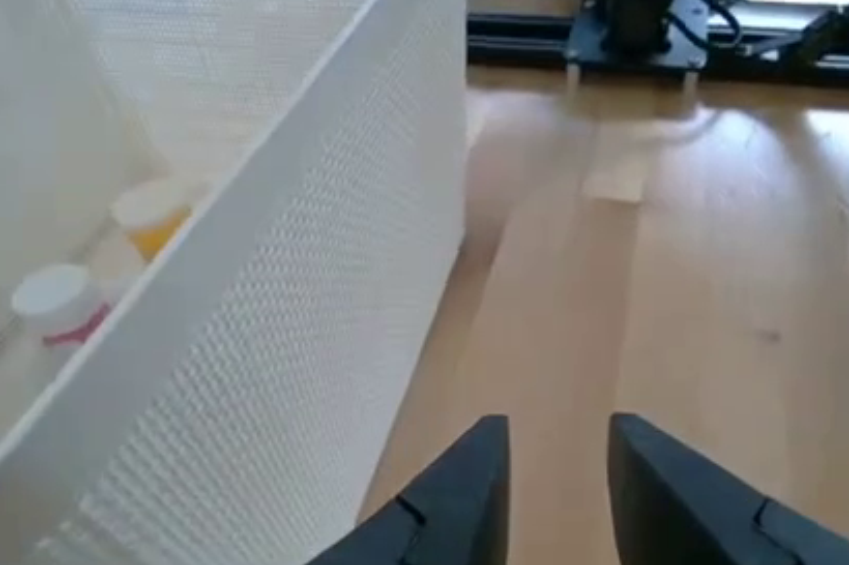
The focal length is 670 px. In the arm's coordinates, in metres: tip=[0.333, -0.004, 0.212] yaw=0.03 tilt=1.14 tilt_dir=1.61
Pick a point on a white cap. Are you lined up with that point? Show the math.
White cap: pixel (56, 296)
Where the gripper would land, going straight down: below the picture
Gap right in the picture ≈ -0.240 m
Gap up in the picture ≈ 0.192 m
Picture right, in the arm's axes = (cos(yaw), sin(yaw)) = (cos(0.03), sin(0.03)) = (1.000, 0.030)
Picture up, in the arm's axes = (-sin(yaw), cos(yaw)) = (-0.030, 1.000)
Move = gap right × picture right + gap up × picture up = -0.240 × (1.000, 0.030) + 0.192 × (-0.030, 1.000) = (-0.246, 0.185) m
Goal = tip + move = (0.333, -0.004) + (-0.246, 0.185) = (0.087, 0.181) m
Distance to move = √((-0.246)² + 0.185²) = 0.308 m
Lined up (within 0.02 m)? 0.308 ≥ 0.02, so no
